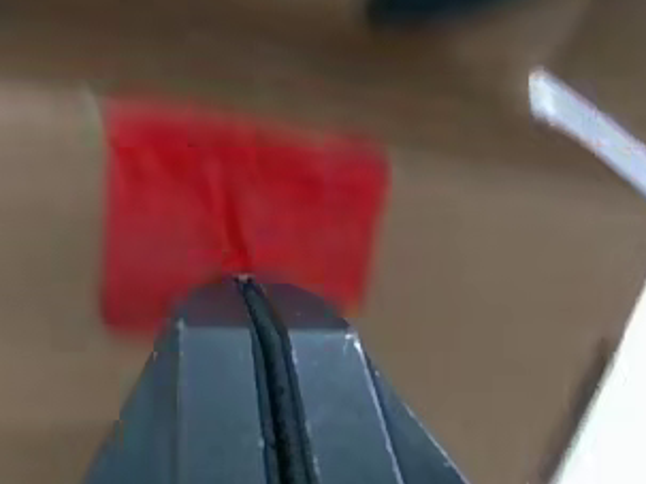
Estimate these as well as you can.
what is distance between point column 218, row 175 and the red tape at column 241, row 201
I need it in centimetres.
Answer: 0.5 centimeters
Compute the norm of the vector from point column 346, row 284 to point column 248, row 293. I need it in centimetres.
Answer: 3.9 centimeters
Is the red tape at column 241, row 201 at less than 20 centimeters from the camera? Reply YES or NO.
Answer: YES
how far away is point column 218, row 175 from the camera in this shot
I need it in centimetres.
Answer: 11.2 centimeters
